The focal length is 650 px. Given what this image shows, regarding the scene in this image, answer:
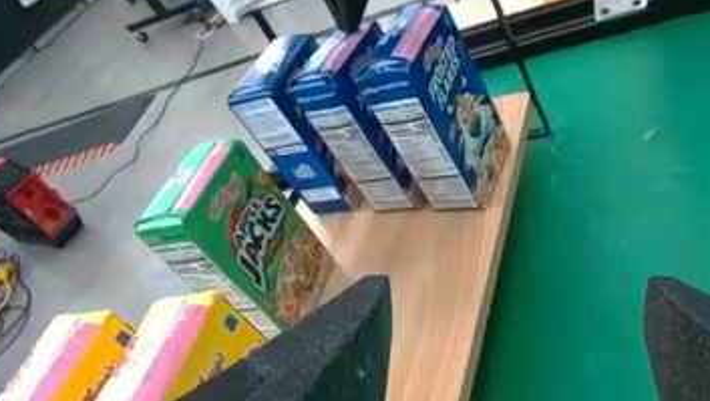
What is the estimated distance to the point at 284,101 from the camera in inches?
18.22

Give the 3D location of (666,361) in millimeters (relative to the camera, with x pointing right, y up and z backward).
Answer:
(46, -24, -90)

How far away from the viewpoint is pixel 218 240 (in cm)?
40.0

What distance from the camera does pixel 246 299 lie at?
0.416 m

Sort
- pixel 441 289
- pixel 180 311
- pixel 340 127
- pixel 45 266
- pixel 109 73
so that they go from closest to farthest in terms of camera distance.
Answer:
1. pixel 180 311
2. pixel 441 289
3. pixel 340 127
4. pixel 45 266
5. pixel 109 73

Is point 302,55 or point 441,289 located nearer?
point 441,289

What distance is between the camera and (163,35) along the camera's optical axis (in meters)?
4.362

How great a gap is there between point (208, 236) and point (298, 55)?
0.513 ft

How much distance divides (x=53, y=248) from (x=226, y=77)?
110.4 centimetres

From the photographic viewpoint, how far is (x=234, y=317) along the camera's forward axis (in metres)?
0.317

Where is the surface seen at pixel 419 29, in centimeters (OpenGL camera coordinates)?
(4.1, 10.8, -40.8)

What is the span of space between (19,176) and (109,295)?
0.697 m

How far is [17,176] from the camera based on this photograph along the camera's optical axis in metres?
2.731

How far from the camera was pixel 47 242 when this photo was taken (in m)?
2.877

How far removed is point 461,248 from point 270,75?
7.03 inches

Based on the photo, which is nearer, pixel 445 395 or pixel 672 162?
pixel 445 395

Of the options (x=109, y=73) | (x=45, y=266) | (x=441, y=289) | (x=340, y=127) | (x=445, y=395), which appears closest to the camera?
(x=445, y=395)

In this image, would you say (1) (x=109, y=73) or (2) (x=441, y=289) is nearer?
(2) (x=441, y=289)

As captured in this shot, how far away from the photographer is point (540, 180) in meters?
0.502

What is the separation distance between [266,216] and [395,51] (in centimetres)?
13.4

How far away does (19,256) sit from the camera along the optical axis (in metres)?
2.977

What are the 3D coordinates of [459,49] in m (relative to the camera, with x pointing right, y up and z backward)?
(0.071, 0.102, -0.434)

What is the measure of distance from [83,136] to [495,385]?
363.9 centimetres
